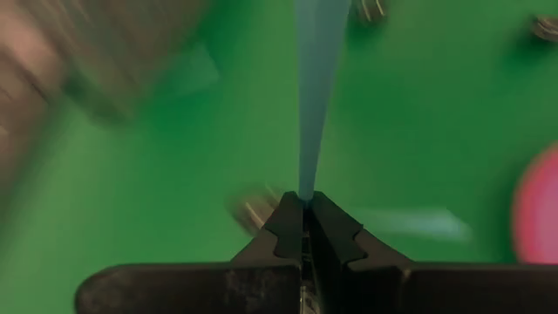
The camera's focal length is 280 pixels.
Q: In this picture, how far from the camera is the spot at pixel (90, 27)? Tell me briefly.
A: About 29.1 cm from the camera.
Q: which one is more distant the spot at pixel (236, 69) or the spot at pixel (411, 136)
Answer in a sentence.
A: My answer is the spot at pixel (236, 69).
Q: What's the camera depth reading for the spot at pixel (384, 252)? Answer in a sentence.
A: The camera is 6.4 cm from the spot at pixel (384, 252).
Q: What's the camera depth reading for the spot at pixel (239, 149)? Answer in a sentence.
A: The camera is 29.9 cm from the spot at pixel (239, 149).
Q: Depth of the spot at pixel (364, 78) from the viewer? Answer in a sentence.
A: The camera is 31.1 cm from the spot at pixel (364, 78).
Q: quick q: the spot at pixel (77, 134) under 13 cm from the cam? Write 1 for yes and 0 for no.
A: 0
